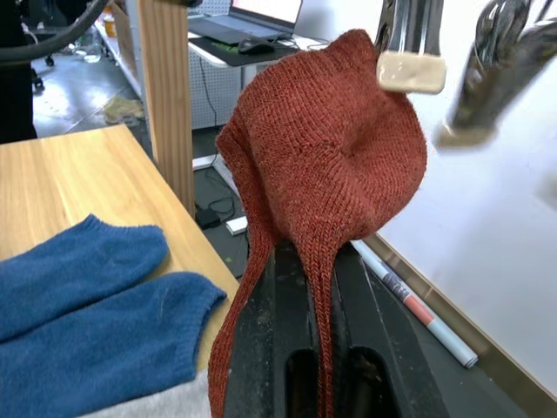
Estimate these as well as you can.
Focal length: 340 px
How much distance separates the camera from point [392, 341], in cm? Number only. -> 6.0
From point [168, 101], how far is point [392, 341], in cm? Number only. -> 41.4
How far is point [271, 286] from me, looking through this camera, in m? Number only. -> 0.068
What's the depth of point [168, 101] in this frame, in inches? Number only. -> 16.3
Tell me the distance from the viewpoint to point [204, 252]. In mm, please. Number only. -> 335
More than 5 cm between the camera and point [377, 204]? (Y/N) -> Y.
